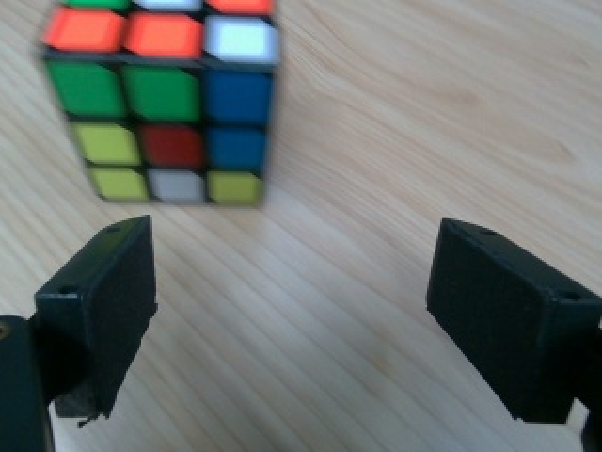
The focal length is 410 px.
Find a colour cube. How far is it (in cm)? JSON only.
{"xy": [162, 64], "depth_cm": 9.2}
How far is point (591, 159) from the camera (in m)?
0.158
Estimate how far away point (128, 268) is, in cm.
7.3
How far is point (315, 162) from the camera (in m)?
0.151
